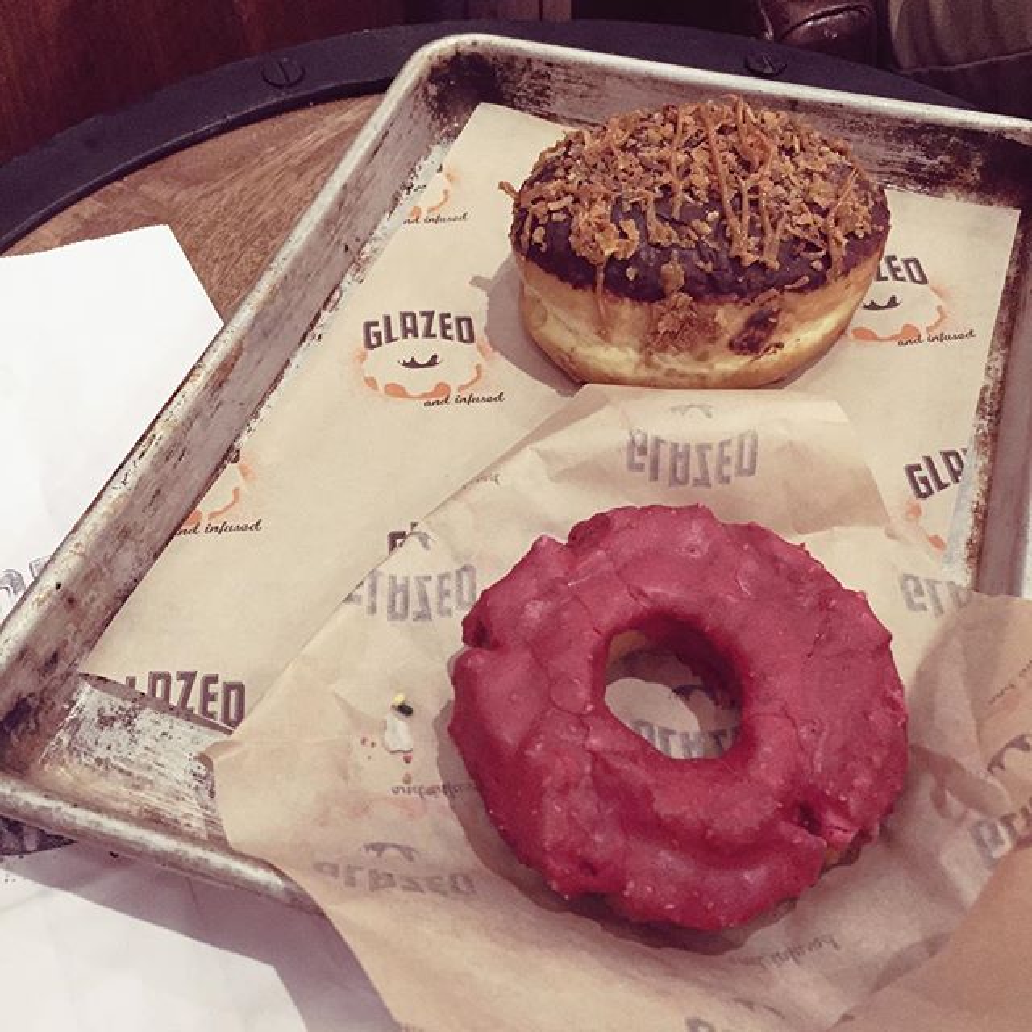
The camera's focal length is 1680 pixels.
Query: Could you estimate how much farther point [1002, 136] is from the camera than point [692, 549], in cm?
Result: 8.4
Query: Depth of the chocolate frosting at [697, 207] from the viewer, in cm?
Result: 39.5
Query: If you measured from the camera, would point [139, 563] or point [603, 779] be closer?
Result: point [603, 779]
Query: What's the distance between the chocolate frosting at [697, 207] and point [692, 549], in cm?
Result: 8.7
